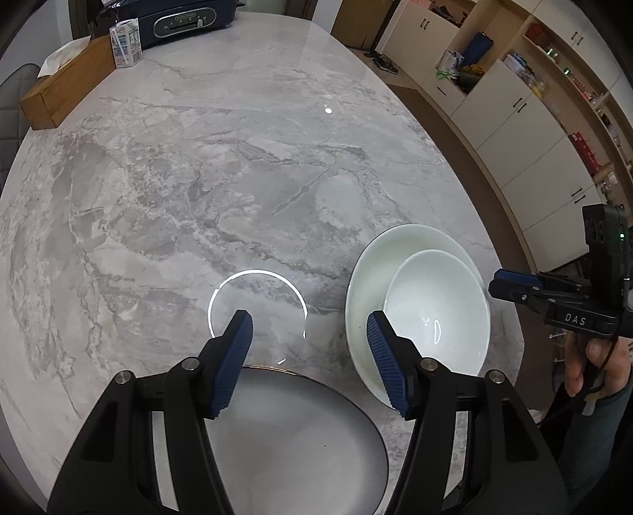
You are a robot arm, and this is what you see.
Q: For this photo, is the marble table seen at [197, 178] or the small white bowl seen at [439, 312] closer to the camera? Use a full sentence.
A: Looking at the marble table seen at [197, 178] and the small white bowl seen at [439, 312], the camera sits closer to the small white bowl.
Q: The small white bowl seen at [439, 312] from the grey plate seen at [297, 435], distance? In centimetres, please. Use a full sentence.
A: Taking depth into account, the small white bowl seen at [439, 312] and the grey plate seen at [297, 435] are 16.8 cm apart.
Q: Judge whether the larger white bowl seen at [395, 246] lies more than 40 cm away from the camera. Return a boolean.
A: false
